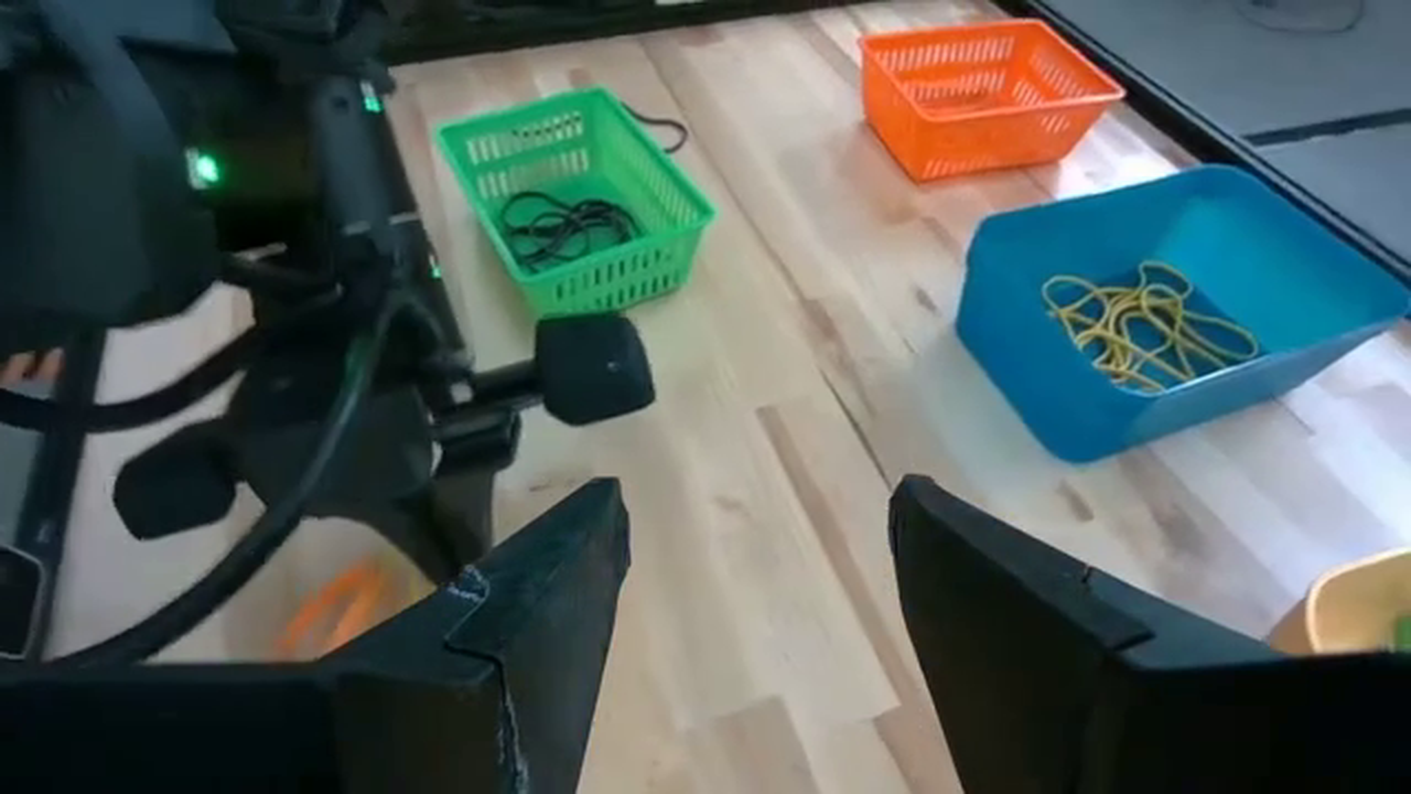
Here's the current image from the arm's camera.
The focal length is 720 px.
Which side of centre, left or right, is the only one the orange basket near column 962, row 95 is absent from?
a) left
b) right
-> a
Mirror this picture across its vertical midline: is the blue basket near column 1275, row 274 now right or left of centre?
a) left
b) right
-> a
